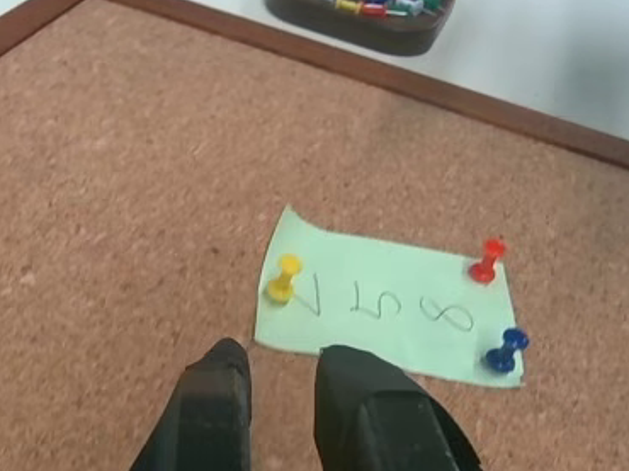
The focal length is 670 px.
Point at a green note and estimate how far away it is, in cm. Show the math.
Position in the image: (403, 303)
Edge pixels: (263, 274), (514, 324)
Span in the image = √((514 - 263)² + (324 - 274)²) = 256 px
Actual span ≈ 7.5 cm
Depth = focal length × actual span / span in the image = 670 × 7.5 / 256 = 19.6 cm
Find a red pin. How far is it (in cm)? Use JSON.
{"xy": [483, 272], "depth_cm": 20.3}
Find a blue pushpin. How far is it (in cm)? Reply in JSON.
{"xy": [502, 357], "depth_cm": 17.9}
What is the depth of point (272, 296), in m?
0.19
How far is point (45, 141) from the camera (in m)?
0.23
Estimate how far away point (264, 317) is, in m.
0.19
